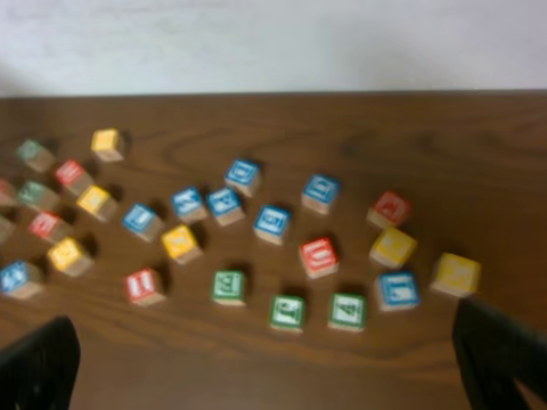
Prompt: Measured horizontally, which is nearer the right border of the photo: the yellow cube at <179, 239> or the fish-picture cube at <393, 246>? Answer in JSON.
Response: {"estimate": "the fish-picture cube"}

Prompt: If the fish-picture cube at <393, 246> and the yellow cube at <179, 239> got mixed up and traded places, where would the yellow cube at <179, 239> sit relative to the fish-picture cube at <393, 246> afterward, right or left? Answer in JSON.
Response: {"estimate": "right"}

